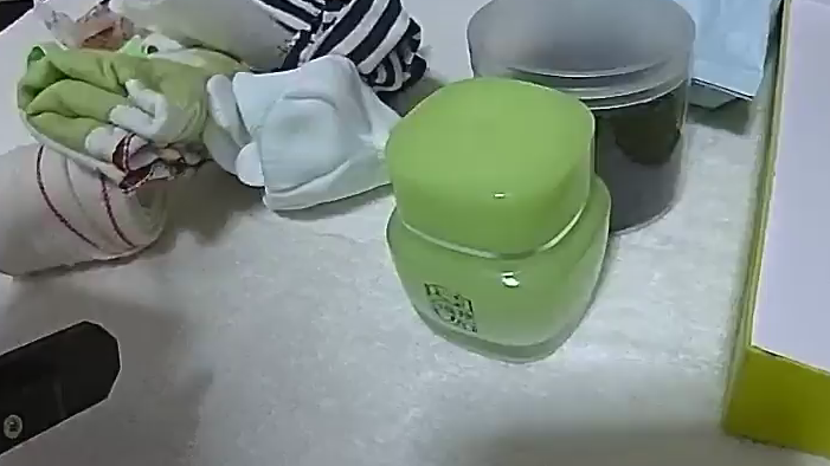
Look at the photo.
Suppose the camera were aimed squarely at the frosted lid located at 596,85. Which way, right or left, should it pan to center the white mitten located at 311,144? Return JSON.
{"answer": "left"}
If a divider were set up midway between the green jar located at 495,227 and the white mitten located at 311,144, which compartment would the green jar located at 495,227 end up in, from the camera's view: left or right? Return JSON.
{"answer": "right"}
